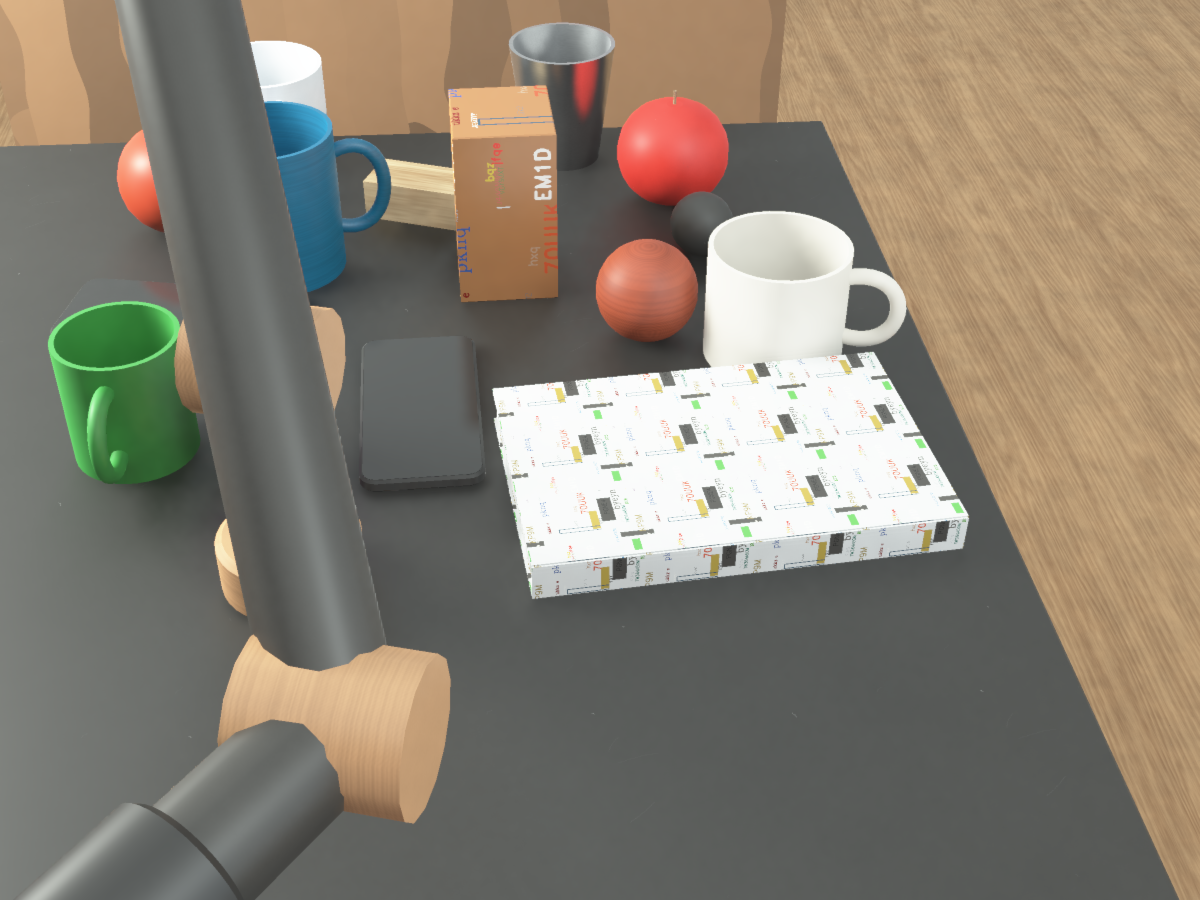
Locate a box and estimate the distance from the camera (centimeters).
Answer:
(505, 192), 101.4 centimeters

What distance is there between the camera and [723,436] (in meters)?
0.903

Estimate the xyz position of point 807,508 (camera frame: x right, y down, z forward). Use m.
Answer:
(0.114, 0.032, 0.850)

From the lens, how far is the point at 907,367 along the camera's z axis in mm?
1002

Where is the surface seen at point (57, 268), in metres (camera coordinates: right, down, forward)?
(-0.383, -0.128, 1.094)

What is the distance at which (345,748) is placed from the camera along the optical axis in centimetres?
50.7

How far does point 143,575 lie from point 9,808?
0.530 ft

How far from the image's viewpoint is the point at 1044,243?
2.378m

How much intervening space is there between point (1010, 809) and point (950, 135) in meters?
2.129

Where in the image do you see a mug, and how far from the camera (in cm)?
(785, 308), 94.5 cm

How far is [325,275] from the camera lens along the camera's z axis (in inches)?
42.32

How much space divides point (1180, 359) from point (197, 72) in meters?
1.835

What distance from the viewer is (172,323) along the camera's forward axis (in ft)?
2.938

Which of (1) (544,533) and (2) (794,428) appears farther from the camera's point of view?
(2) (794,428)

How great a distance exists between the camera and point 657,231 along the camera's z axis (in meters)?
1.143

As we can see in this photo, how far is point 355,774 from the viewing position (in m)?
0.508

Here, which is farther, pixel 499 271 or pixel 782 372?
pixel 499 271

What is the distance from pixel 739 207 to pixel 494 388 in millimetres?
296
